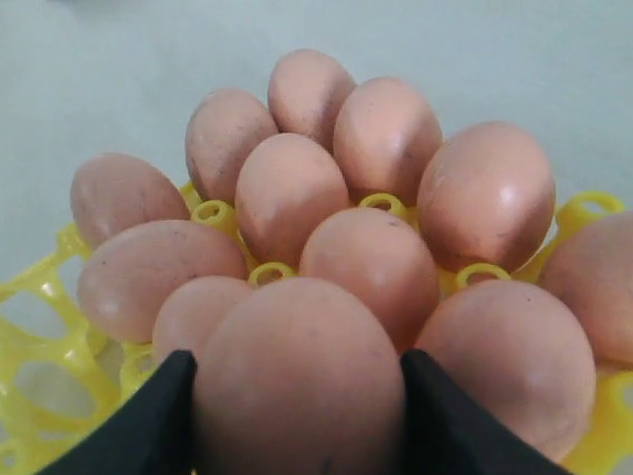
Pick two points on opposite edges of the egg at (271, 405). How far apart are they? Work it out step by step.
Real size ≈ 3.8 cm
Edges: (194, 405), (404, 405)
Apparent size = 404 − 194 = 210 px
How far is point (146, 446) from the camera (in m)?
0.080
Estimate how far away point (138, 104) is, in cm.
41.3
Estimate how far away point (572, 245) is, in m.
0.155
